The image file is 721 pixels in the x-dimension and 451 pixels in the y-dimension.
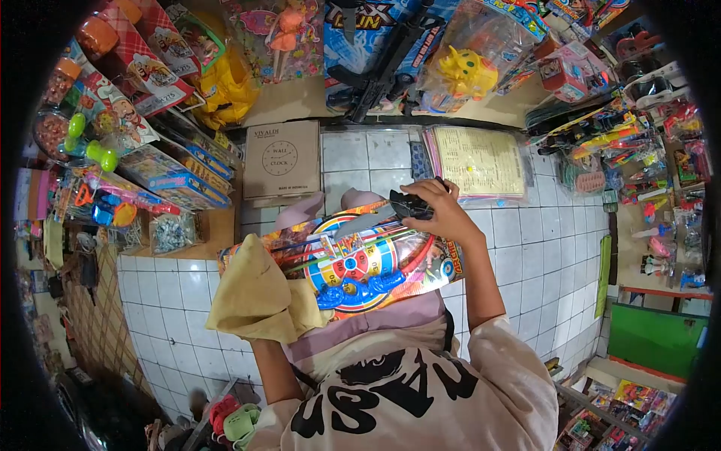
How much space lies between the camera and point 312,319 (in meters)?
0.364

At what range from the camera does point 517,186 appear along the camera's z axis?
993mm

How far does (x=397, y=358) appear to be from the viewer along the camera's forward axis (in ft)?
0.950

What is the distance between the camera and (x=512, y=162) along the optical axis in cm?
97.8

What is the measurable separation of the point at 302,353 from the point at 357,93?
0.655 metres

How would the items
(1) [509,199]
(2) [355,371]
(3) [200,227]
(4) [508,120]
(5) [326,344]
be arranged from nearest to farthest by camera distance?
1. (2) [355,371]
2. (5) [326,344]
3. (3) [200,227]
4. (4) [508,120]
5. (1) [509,199]

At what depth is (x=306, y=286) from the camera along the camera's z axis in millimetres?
364

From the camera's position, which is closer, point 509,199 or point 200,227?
point 200,227

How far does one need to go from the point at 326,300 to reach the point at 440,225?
22.3 cm

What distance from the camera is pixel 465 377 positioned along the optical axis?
0.725 ft

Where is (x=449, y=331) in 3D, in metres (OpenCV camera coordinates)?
(0.164, 0.196, 0.408)

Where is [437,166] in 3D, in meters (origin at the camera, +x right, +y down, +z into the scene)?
(0.317, -0.297, 0.979)

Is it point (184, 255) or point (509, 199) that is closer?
point (184, 255)

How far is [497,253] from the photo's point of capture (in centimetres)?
102.5

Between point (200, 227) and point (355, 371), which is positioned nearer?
point (355, 371)

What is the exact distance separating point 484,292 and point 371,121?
89.0 cm

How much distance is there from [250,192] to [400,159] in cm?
65.6

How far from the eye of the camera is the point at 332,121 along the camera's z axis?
927 mm

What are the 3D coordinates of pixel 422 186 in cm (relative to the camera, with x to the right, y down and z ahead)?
(9.3, -7.7, 37.1)

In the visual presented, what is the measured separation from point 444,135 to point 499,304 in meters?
0.865

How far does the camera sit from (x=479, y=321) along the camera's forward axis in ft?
1.134

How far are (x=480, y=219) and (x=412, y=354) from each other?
0.896 m

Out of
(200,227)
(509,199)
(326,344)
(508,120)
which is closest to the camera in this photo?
(326,344)
